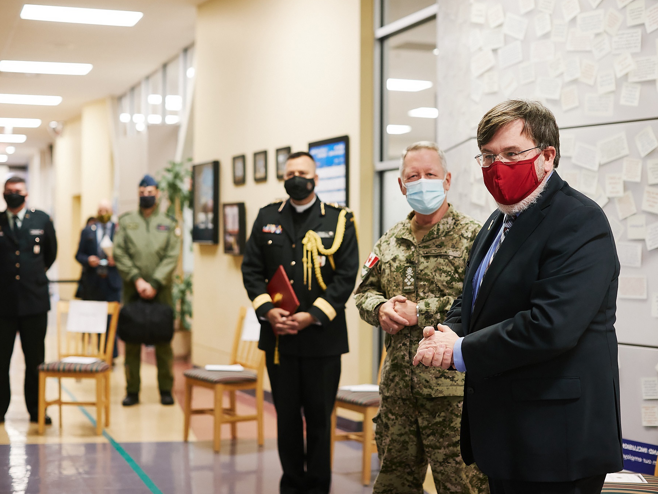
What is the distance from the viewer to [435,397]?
8.73 feet

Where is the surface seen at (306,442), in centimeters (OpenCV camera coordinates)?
(-12, 104, 380)

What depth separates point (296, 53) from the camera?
6.22 metres

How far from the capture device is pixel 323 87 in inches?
230

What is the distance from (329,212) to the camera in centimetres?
370

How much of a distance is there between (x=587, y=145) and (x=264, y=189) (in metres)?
3.85

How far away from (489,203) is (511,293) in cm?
210

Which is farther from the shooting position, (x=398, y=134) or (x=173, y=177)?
(x=173, y=177)

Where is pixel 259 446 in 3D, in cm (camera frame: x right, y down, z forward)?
(-49, 139, 498)

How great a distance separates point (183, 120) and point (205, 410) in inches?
223

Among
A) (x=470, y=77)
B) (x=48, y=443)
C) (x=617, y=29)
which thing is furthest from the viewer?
(x=48, y=443)

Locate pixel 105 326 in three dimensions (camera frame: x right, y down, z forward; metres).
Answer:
(-1.81, 0.65, 5.77)

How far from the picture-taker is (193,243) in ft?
27.4

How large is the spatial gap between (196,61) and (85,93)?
6.22m

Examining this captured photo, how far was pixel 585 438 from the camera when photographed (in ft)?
5.53

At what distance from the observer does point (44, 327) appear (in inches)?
214

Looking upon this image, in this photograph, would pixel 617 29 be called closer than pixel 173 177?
Yes

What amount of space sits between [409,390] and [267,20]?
4909 millimetres

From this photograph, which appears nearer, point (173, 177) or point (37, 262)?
point (37, 262)

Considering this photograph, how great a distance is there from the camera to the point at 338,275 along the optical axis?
3633 millimetres

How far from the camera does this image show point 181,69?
405 inches

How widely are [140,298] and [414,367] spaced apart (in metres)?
4.01

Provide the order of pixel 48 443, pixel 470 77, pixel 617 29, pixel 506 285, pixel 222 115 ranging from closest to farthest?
pixel 506 285
pixel 617 29
pixel 470 77
pixel 48 443
pixel 222 115
